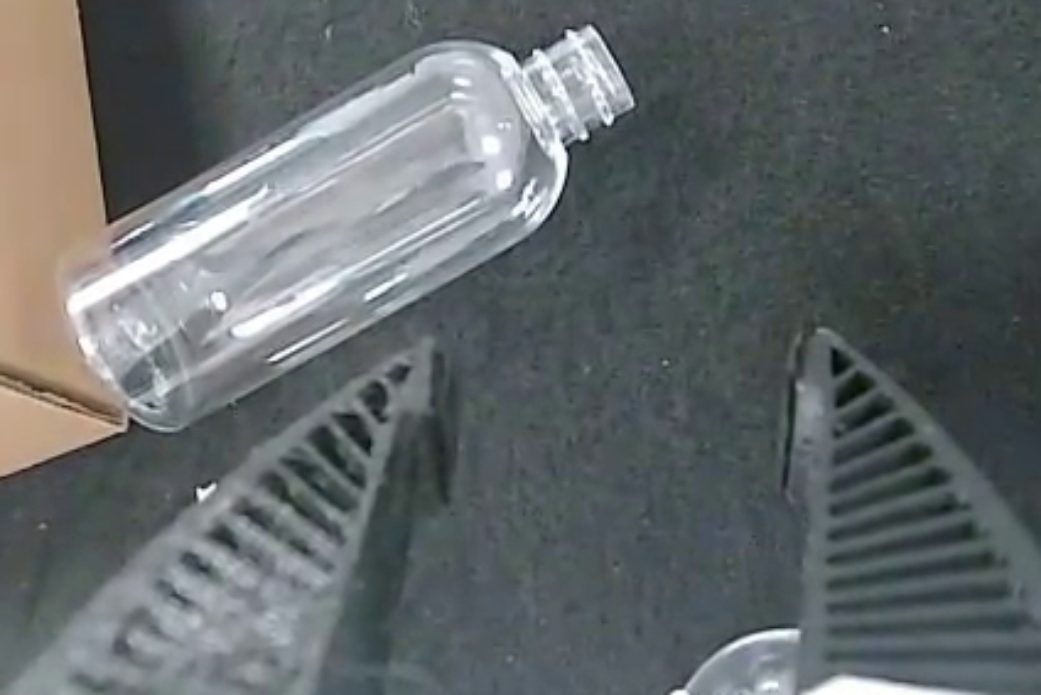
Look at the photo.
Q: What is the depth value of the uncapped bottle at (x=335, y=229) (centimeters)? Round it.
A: The uncapped bottle at (x=335, y=229) sits about 20 cm away.
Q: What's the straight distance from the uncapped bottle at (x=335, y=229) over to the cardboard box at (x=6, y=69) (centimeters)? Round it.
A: Somewhere around 9 cm.
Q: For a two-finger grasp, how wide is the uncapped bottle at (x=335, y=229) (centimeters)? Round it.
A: 4 cm
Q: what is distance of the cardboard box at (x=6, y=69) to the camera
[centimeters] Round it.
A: 23 cm from the camera.
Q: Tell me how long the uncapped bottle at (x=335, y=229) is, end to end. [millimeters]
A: I'd say 109 mm.
